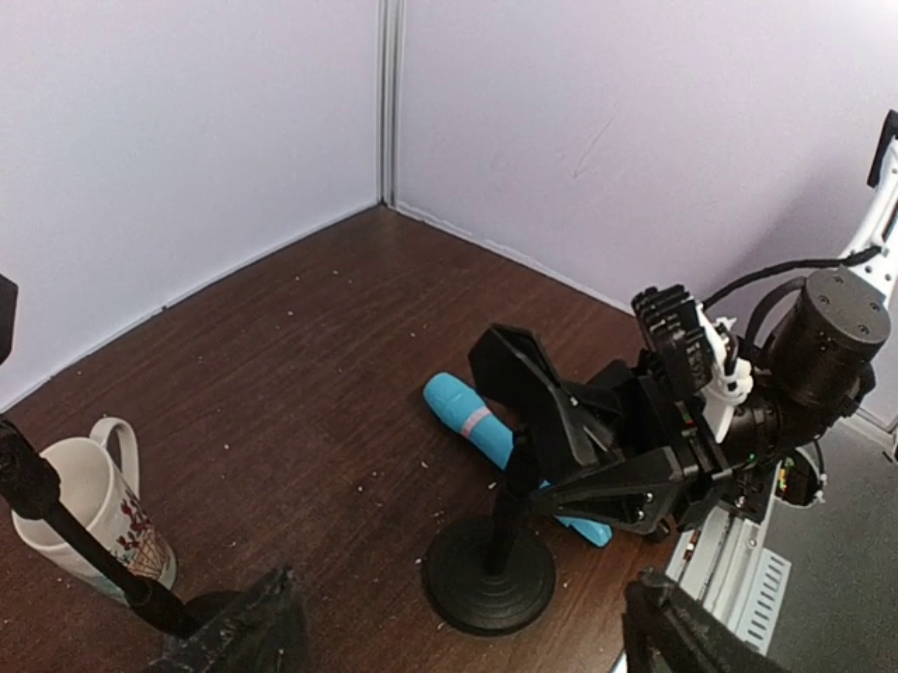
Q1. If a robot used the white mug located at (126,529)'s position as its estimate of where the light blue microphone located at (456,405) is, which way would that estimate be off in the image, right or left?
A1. Left.

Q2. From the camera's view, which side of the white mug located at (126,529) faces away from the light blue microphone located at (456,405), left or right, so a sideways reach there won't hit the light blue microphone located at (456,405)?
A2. Left.

